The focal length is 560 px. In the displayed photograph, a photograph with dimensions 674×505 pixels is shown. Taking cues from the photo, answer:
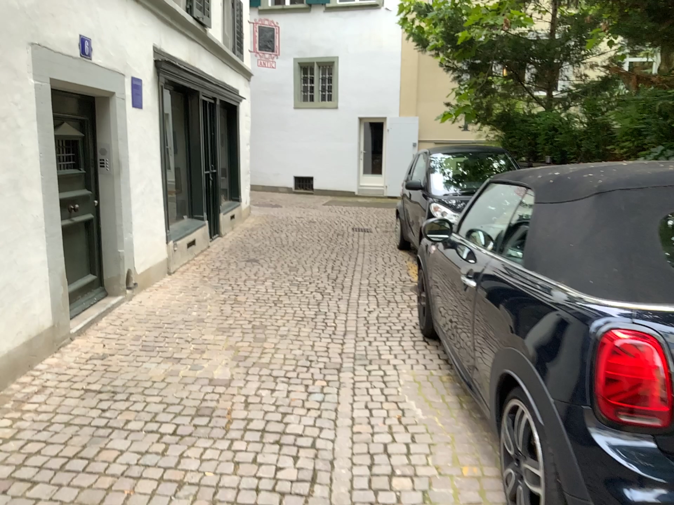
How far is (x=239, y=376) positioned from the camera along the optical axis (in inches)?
148

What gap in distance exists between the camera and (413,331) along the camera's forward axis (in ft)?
15.8

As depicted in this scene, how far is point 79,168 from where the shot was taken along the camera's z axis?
4469 millimetres

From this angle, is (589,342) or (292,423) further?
(292,423)

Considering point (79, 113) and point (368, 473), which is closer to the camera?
point (368, 473)

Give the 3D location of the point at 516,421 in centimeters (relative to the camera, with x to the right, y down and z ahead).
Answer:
(75, 68, 228)

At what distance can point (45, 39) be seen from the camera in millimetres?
3662

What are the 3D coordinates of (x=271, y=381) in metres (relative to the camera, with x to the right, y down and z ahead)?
(-0.39, 0.84, 3.69)

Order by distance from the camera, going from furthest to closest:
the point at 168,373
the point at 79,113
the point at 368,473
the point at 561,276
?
1. the point at 79,113
2. the point at 168,373
3. the point at 368,473
4. the point at 561,276

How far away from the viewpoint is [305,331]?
474 centimetres

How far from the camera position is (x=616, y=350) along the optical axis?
1.70 metres

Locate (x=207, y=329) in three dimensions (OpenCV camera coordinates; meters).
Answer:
(-1.03, 0.64, 4.71)

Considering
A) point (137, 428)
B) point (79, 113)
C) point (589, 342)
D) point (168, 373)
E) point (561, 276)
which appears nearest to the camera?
point (589, 342)

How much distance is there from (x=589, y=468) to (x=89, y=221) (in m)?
4.19

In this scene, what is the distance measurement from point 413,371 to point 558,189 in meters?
1.90

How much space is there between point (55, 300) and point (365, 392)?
85.6 inches

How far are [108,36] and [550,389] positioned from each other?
14.5ft

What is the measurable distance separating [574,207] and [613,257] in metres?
0.40

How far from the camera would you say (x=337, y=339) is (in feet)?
15.0

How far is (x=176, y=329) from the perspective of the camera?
468cm

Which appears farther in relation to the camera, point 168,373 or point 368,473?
point 168,373

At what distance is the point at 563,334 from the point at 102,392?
107 inches

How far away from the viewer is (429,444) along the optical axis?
291 centimetres
